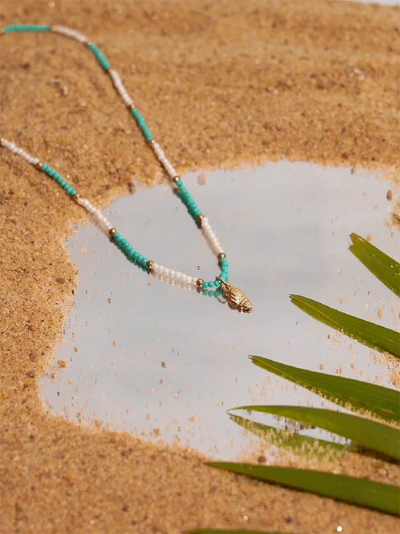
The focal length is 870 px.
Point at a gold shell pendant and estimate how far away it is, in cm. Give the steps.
Position in the image: (235, 297)
Endpoints: (217, 276), (251, 312)
Size in pixels = √((251 − 217)² + (312 − 276)²) = 50 px
Real size ≈ 1.5 cm
Distance from the camera = focal length × real size ÷ size in pixels = 870 × 1.5 ÷ 50 = 26.1 cm
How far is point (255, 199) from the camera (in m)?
0.29
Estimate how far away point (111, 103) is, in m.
0.32
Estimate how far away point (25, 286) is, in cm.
26.5
